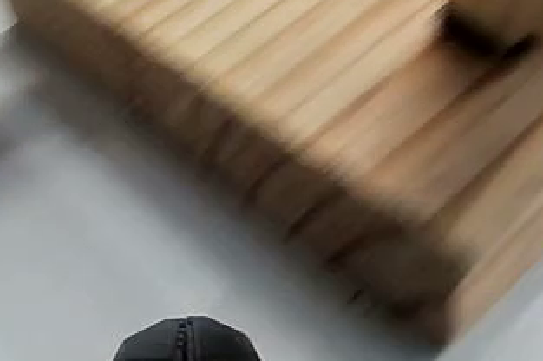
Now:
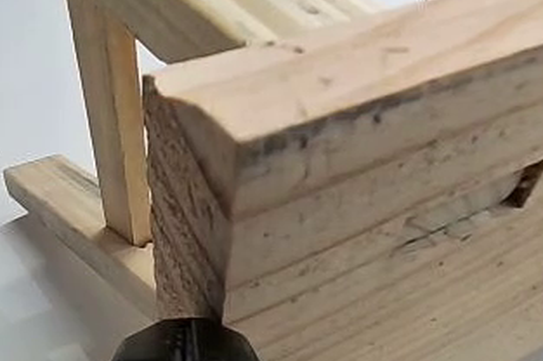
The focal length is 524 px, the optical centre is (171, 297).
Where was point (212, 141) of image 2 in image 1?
moved
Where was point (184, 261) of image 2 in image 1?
moved
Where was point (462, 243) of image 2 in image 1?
moved
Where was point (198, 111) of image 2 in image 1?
moved
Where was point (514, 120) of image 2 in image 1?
moved
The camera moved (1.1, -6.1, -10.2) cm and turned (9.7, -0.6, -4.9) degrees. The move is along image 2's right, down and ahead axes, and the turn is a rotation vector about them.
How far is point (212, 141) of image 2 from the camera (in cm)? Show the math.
Match in image 1: it moved, so can't triangulate
Estimated depth ≈ 7.2 cm
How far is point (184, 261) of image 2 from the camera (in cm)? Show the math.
Match in image 1: it moved, so can't triangulate
Estimated depth ≈ 9.7 cm
